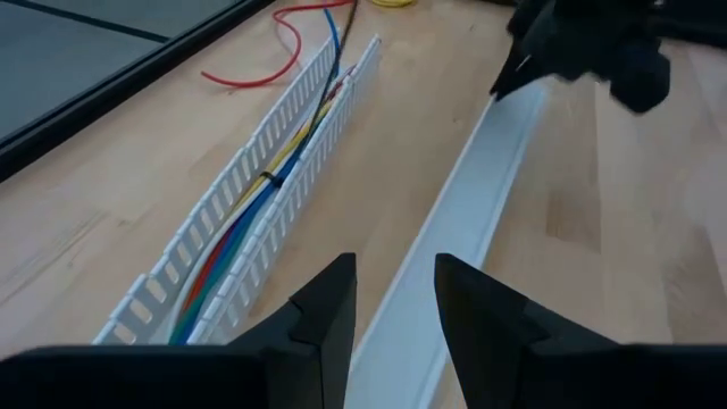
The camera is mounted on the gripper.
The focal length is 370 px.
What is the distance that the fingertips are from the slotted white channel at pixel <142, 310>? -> 20.3 centimetres
